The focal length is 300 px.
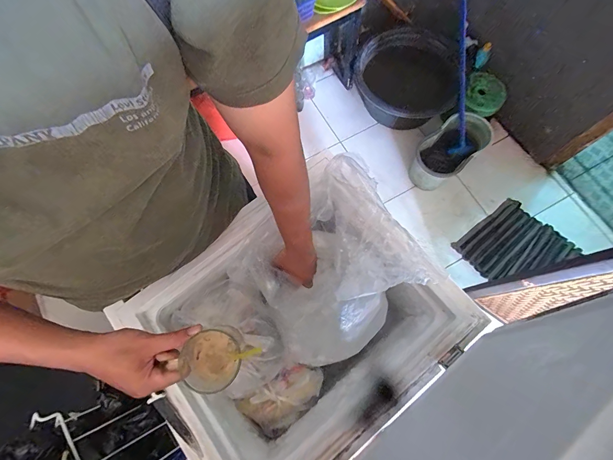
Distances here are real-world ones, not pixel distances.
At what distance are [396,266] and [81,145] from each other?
44.2 cm

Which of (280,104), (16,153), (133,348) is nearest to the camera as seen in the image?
(16,153)

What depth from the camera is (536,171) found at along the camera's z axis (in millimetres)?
1417

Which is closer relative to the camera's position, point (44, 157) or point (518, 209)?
point (44, 157)

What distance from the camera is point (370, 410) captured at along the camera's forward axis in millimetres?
514

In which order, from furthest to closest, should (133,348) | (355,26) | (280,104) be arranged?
(355,26), (133,348), (280,104)

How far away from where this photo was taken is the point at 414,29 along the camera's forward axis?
1.474 metres

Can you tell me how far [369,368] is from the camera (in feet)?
1.892

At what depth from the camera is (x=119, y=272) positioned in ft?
1.168

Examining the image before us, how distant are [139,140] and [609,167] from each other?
194.6 cm

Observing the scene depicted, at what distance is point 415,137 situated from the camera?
1.466 meters

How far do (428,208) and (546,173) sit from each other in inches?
22.68

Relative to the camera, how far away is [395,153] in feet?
4.932

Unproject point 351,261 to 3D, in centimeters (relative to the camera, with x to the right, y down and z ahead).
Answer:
(7.7, 5.5, 51.5)

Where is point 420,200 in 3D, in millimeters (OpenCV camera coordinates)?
(552, -143, 1443)

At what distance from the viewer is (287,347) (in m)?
0.592

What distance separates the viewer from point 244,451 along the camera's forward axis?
505 millimetres

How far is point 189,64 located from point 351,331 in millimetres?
458

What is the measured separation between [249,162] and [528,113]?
53.01 inches

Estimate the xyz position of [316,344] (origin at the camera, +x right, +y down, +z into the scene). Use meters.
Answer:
(0.020, 0.232, 0.605)

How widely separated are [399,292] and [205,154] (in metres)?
0.472

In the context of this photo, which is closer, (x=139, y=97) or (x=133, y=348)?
(x=139, y=97)

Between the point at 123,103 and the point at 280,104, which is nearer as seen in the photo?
the point at 123,103
